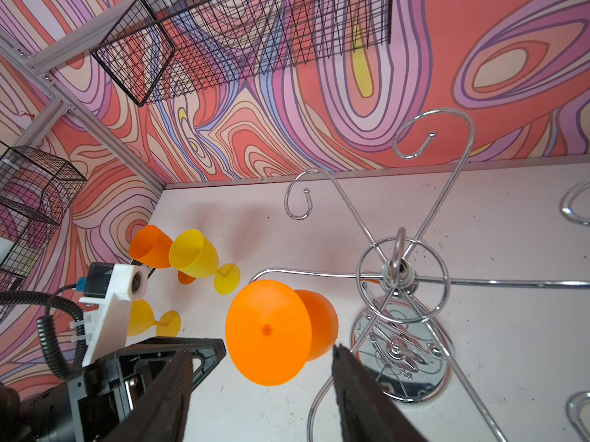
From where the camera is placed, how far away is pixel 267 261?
600 mm

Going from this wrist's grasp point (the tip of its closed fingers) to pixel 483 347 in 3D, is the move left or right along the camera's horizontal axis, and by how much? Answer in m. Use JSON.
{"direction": "right", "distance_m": 0.296}

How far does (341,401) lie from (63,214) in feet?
2.827

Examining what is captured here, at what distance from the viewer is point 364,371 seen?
8.1cm

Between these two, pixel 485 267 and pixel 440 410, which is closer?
pixel 440 410

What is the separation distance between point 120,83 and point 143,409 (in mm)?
425

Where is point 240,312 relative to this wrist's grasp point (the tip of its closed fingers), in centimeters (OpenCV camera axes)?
(-3.3, 2.5, 12.0)

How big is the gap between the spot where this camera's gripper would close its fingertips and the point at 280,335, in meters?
0.115

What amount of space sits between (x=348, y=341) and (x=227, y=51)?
1.864 ft

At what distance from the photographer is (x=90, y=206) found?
67.3 cm

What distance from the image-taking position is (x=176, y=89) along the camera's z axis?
1.836ft

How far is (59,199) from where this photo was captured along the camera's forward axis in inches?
23.11

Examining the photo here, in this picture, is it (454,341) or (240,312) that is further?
(454,341)

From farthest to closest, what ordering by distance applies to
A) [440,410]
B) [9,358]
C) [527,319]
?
1. [9,358]
2. [527,319]
3. [440,410]

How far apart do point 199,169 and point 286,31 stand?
0.492 m

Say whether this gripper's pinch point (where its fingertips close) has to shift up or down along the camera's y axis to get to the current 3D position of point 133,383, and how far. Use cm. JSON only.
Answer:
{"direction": "down", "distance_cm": 6.9}

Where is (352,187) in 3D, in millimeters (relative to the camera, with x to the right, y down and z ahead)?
(133, -76, 634)

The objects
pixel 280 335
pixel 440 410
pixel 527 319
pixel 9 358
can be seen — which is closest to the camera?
pixel 280 335

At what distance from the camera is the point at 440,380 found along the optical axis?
0.410 meters

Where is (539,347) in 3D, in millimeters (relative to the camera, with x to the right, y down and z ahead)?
(341, 168, 412)

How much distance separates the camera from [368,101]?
0.523 meters

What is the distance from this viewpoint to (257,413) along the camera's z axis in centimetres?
45.1

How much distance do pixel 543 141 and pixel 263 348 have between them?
63.3 centimetres

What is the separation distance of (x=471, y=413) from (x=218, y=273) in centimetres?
48.8

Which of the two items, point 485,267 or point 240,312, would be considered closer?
point 240,312

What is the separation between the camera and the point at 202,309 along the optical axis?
23.03 inches

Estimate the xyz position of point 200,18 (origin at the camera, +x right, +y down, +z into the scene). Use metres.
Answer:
(-0.175, -0.348, 0.433)
